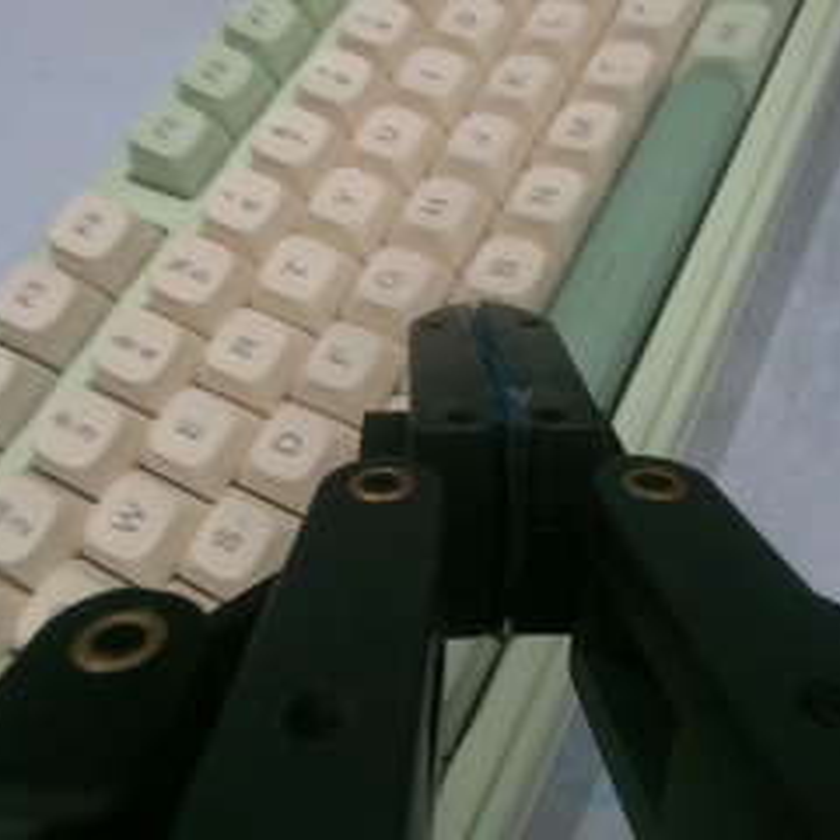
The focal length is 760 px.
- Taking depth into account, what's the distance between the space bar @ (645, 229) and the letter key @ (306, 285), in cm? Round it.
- 7 cm or so.
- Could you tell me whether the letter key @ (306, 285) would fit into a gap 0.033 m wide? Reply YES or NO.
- YES
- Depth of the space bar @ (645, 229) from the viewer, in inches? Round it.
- About 6 in from the camera.
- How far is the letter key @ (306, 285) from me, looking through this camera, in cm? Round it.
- Around 15 cm.
